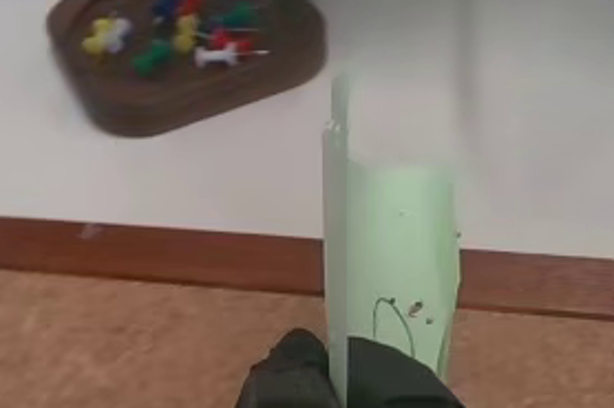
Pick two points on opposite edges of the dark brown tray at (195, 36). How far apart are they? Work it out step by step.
True size: about 8.8 cm
Opposite edges: (68, 78), (305, 0)
Size in pixels = sqrt((305 - 68)^2 + (78 - 0)^2) = 250 px
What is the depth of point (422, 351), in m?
0.119
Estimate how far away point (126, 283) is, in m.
0.224
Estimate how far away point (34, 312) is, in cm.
22.1
